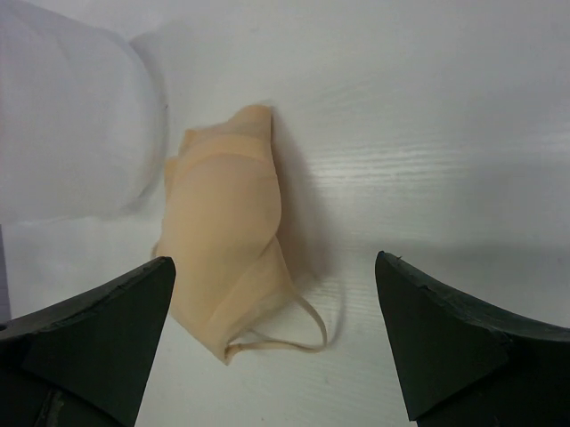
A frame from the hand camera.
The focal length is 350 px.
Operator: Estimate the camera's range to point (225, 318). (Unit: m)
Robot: 0.25 m
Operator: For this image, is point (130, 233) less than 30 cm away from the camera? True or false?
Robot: False
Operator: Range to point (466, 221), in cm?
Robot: 19 cm
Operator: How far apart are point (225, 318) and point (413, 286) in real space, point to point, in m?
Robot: 0.17 m
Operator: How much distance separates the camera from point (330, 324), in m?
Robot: 0.25 m
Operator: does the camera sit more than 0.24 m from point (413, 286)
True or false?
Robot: False
